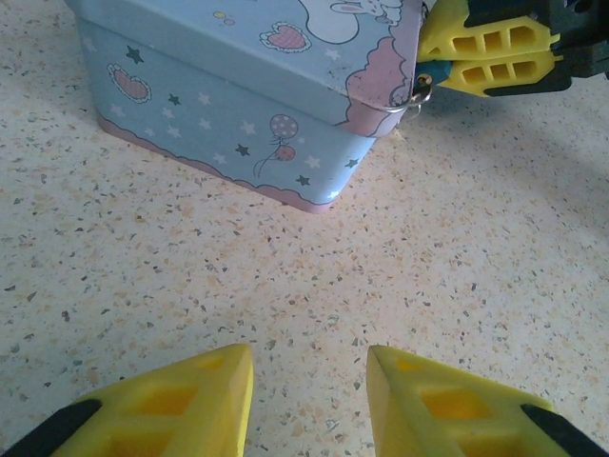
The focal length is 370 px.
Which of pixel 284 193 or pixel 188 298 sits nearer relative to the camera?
pixel 188 298

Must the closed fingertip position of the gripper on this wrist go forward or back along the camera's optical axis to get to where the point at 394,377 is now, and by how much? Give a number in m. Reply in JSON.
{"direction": "back", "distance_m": 0.020}

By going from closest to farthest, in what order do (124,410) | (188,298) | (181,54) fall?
(124,410)
(181,54)
(188,298)

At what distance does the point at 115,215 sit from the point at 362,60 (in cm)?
11.9

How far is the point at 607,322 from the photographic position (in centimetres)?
21.7

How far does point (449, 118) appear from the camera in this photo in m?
0.269

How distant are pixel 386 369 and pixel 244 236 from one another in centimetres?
10.9

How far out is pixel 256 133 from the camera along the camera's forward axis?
0.152 m

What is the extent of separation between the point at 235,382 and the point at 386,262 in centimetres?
12.8

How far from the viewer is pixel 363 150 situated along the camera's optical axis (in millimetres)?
152

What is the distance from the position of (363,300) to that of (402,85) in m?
0.095

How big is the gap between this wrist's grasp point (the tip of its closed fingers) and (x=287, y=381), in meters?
0.060

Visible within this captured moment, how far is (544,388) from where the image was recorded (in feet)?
0.595

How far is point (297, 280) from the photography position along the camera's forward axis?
0.555ft

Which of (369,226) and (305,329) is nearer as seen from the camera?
(305,329)

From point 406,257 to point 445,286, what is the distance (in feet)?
0.082

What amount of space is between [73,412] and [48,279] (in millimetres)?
96

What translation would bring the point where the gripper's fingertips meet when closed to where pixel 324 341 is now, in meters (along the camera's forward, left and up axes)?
(0.066, -0.008, -0.014)

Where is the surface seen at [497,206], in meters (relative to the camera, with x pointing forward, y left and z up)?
(0.238, -0.125, 0.014)

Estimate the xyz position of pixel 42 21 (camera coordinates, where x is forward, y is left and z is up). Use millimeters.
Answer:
(198, 141, 111)

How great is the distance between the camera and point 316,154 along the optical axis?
15.4 centimetres

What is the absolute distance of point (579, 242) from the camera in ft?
0.806

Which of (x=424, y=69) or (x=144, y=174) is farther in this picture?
(x=424, y=69)

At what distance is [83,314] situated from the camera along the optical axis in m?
0.136

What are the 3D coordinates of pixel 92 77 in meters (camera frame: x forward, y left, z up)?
(0.149, 0.086, 0.061)

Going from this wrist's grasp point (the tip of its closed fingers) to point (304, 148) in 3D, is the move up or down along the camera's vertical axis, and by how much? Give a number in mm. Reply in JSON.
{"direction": "up", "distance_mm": 67}

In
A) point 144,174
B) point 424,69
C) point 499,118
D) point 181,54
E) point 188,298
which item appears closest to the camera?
point 181,54
